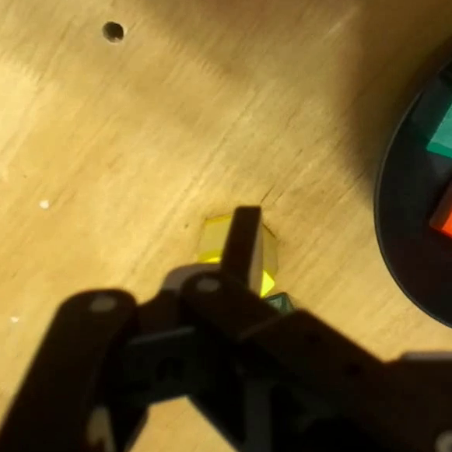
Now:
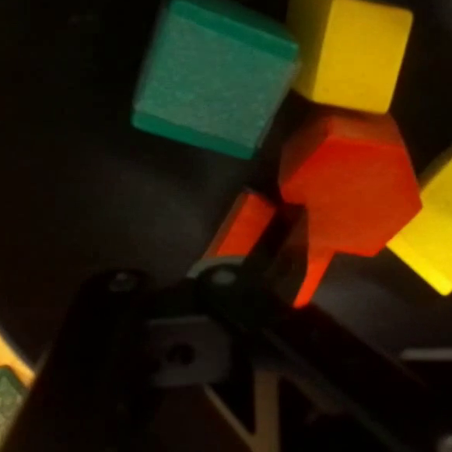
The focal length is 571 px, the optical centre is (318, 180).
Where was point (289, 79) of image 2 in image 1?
out of view
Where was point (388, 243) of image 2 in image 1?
out of view
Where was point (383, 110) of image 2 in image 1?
out of view
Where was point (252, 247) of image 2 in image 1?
on the gripper
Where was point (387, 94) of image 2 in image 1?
out of view
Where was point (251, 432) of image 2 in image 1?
on the gripper
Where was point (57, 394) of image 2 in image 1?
on the gripper
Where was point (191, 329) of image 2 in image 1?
on the gripper
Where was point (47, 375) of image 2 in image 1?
on the gripper
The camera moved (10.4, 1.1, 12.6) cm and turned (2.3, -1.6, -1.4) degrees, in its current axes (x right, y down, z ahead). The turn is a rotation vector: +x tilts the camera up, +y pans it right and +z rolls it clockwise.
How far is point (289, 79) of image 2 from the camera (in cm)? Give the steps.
Match in image 1: out of view, so can't triangulate
Depth by eye ≈ 13.8 cm
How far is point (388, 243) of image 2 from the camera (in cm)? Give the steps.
Match in image 1: out of view, so can't triangulate
Depth by eye ≈ 16.7 cm
